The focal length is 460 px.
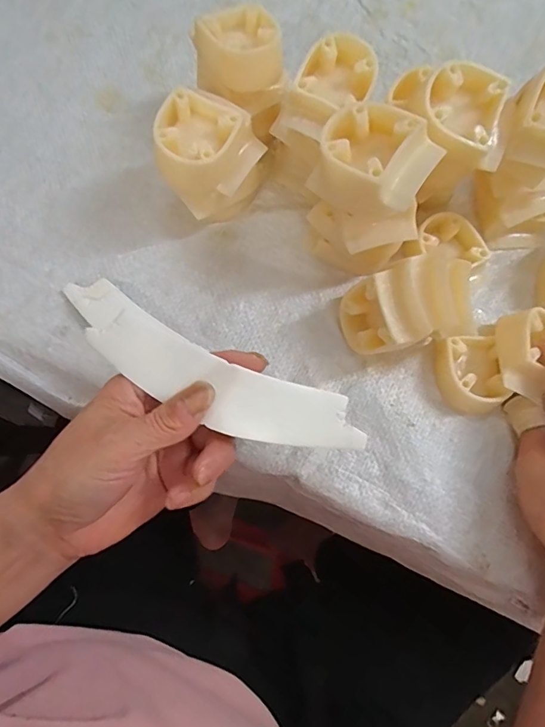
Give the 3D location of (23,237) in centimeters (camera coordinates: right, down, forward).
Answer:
(-17.6, -8.9, 32.2)

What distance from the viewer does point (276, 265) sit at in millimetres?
332

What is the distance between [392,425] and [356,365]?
4.6cm

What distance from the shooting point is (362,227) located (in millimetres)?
286

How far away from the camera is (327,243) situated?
32.0 cm

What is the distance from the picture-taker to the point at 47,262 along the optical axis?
320 mm

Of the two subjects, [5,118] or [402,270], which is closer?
[402,270]

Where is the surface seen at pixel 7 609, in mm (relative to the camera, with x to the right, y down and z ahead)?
(-139, 128, 238)

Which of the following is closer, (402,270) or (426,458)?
(402,270)

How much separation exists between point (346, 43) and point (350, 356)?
0.634ft

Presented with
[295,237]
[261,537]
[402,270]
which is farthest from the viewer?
[261,537]

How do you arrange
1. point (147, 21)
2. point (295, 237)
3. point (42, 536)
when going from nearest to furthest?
point (42, 536)
point (295, 237)
point (147, 21)

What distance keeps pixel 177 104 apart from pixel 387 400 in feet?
0.74

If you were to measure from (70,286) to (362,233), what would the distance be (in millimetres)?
198

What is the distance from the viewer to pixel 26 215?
0.33 meters

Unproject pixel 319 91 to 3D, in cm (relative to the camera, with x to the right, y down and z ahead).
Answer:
(2.9, -16.7, 27.9)

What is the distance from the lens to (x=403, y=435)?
0.30 m

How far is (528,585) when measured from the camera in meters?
0.28

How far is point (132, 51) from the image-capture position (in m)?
0.37

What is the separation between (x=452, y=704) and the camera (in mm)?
414

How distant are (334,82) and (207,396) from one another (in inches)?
8.68

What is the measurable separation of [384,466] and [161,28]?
0.39 meters
